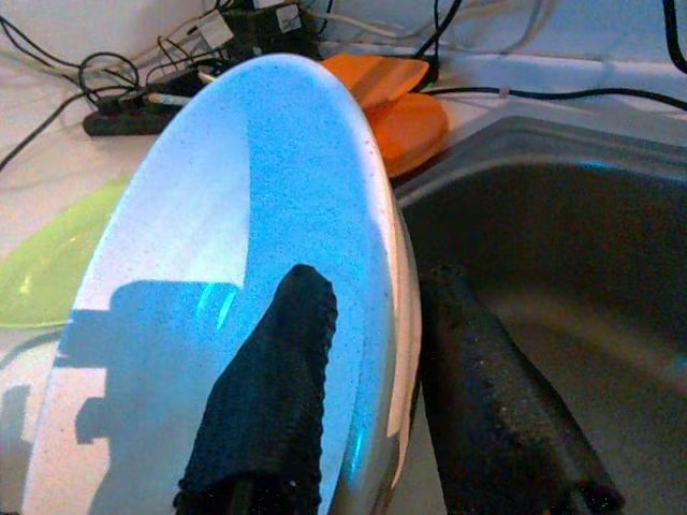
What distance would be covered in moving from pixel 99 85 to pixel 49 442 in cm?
74.9

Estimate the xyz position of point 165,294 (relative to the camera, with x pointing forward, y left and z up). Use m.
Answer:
(0.187, 0.078, -0.018)

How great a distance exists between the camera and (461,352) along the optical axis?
68mm

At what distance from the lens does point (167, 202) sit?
0.589ft

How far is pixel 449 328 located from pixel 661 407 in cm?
38.8

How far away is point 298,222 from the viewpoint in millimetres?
162

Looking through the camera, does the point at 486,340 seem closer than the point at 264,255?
Yes

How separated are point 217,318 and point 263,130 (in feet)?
0.279

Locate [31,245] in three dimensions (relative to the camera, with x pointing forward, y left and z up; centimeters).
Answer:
(39.3, 28.8, 0.8)

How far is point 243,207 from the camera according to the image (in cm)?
18.0

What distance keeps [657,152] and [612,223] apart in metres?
0.062

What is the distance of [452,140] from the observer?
0.423 m

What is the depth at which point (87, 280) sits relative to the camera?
17.7 cm

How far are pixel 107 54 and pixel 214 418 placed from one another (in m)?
0.848

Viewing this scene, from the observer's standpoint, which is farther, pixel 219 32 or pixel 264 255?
pixel 219 32

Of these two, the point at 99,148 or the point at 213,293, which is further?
the point at 99,148

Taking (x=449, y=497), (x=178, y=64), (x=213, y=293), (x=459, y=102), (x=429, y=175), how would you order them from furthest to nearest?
(x=178, y=64)
(x=459, y=102)
(x=429, y=175)
(x=213, y=293)
(x=449, y=497)

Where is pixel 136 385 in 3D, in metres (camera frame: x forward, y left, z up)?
(0.175, 0.085, -0.054)

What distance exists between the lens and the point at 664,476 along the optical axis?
319mm

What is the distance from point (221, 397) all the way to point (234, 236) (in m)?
0.128

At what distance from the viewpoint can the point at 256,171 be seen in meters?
0.168

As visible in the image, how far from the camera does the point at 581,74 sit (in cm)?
41.3

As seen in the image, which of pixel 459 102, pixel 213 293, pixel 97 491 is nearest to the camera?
pixel 97 491
